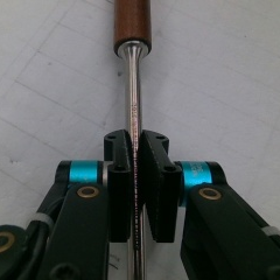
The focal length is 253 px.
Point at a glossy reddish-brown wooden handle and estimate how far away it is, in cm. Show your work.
Location: (132, 27)
Edges: (114, 28), (151, 28)
Apparent size = 151 - 114 = 37 px
Real size ≈ 1.4 cm
Distance = focal length * real size / apparent size = 253 * 1.4 / 37 = 9.6 cm
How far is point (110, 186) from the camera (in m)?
0.075
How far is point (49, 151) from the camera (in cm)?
11.2
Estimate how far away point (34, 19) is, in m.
0.134
